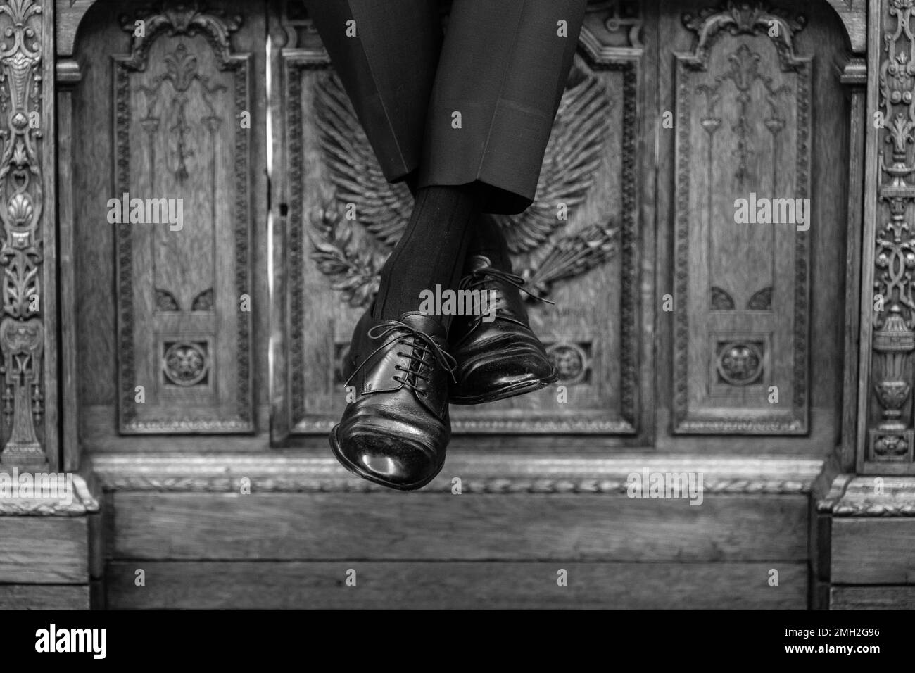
What is the real-world size of the wooden molding at (463, 469) at its longest? Use centimeters. Number only.
Answer: 83
I'm wondering how far the black leather dress shoe at (396, 402) is from the dark dress sock at (427, 249). Use centimeters. Number only.
Answer: 16
How broad is the black leather dress shoe at (396, 402)? Use centimeters. Number only.
Answer: 9
